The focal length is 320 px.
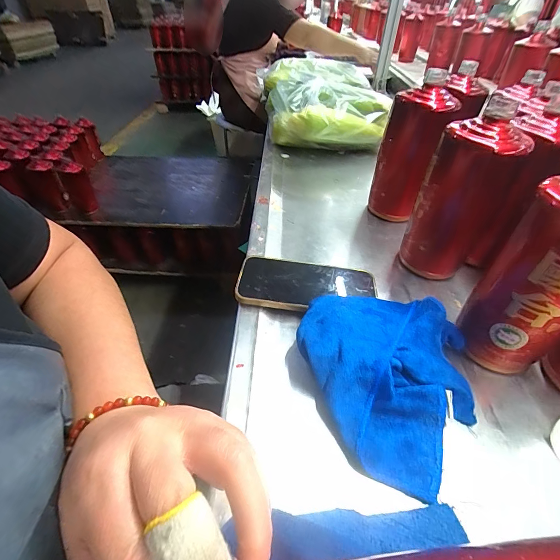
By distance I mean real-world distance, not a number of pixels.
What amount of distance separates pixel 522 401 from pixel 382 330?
140mm

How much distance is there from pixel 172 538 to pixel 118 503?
29mm

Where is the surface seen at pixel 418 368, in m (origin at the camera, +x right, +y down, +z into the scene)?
(0.122, 0.079, 0.286)

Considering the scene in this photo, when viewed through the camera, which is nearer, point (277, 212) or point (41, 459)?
point (41, 459)

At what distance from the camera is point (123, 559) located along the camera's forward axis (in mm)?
113

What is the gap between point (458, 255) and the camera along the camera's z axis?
1.382ft

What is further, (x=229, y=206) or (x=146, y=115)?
(x=146, y=115)

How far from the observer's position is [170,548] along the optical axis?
11.0 centimetres

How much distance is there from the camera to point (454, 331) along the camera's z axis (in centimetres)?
32.1

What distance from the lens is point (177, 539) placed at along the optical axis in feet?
0.366

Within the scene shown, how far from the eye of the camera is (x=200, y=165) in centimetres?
139.0

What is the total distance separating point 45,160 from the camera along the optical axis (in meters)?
1.036

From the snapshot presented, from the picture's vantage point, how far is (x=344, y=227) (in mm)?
502

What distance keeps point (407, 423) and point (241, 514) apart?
183 millimetres

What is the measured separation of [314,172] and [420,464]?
1.751 feet

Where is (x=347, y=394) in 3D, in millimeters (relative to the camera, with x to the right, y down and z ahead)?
(56, 95, 266)

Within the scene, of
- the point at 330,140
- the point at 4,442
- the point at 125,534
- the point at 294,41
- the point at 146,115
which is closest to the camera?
the point at 125,534

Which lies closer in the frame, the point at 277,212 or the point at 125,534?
the point at 125,534

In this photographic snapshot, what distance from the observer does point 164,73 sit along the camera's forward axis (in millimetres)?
2303

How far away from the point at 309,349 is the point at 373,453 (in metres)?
0.094

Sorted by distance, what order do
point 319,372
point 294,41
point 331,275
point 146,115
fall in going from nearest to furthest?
point 319,372, point 331,275, point 294,41, point 146,115

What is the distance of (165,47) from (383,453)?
267.9 cm

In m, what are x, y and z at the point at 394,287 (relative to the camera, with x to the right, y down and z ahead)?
(0.141, 0.009, 0.399)
